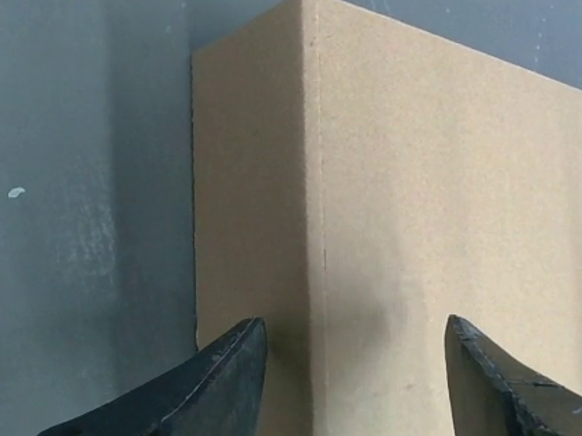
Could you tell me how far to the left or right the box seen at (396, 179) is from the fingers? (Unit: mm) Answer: right by 12mm
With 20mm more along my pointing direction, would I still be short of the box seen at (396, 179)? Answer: yes
